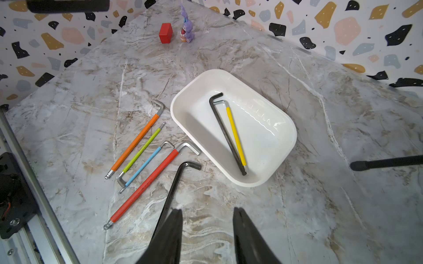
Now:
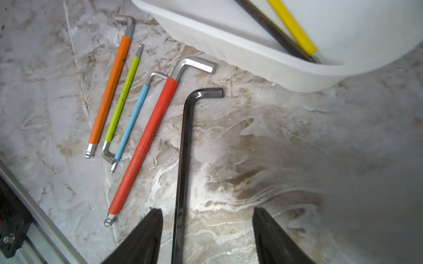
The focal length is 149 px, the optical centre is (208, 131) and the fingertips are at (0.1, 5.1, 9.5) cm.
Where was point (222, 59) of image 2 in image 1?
[205, 151]
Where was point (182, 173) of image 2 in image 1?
[166, 206]
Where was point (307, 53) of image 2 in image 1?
[242, 164]
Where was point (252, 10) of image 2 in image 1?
[225, 133]
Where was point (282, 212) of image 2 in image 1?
[213, 243]
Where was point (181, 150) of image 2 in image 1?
[170, 192]
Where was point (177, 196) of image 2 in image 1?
[159, 220]
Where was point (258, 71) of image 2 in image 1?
[218, 166]
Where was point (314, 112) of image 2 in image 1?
[240, 193]
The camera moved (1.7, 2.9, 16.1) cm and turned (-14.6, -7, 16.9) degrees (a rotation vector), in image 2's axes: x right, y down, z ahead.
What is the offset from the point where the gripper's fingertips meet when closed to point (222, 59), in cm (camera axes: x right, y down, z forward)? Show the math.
In image 1: (205, 151)
Lens distortion: small, but non-square pixels can throw off triangulation
Depth by eye ~ 16.9 cm
Right of the camera ~ 1.6 cm
Down from the camera ~ -7.6 cm
From the fingertips = (right, down, depth) - fingertips = (1.6, -7.6, 16.9) - (0.1, 5.1, 9.5) = (1.5, -12.7, 7.4) cm
Would the fingertips close on that exact spot? no
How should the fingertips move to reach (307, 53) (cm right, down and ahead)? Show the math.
In image 1: (242, 164)
Lens distortion: small, but non-square pixels can throw off triangulation
Depth by eye ~ 14.8 cm
Right of the camera ~ 9.9 cm
Down from the camera ~ -7.3 cm
From the fingertips = (right, down, depth) - fingertips = (9.9, -7.3, 14.8) - (0.1, 5.1, 9.5) = (9.8, -12.4, 5.3) cm
Would the fingertips close on that exact spot? no
